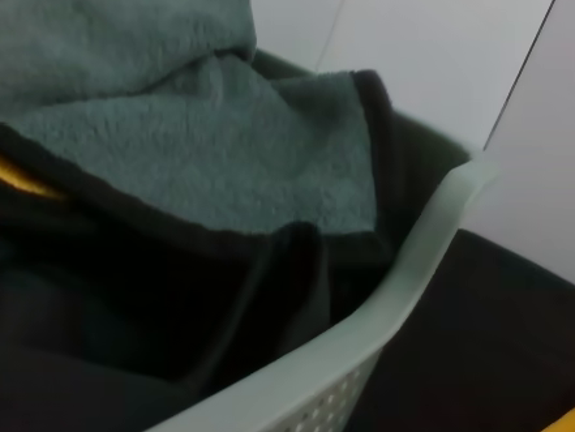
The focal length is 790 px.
Query: is point x=493, y=269 further away than 20 in from cam
Yes or no?
Result: Yes
Query: For this photo, is point x=69, y=38 or point x=38, y=209 closer to the camera?
Result: Point x=38, y=209
Query: Tell me how far it is between point x=493, y=269 and point x=38, y=209.
Result: Approx. 27.8 in
Query: quick q: point x=106, y=47 under 6.5 in from the cam? Yes or no?
Result: No
Query: Point x=227, y=161: how much farther than point x=99, y=289?
Result: Approx. 1.7 in
Query: Can you tell how far point x=124, y=169 is from the camera?
Result: Approx. 7.6 in
Query: Find the real distance, not the image one, between point x=227, y=161 and point x=99, y=289.
Result: Approx. 2.4 in
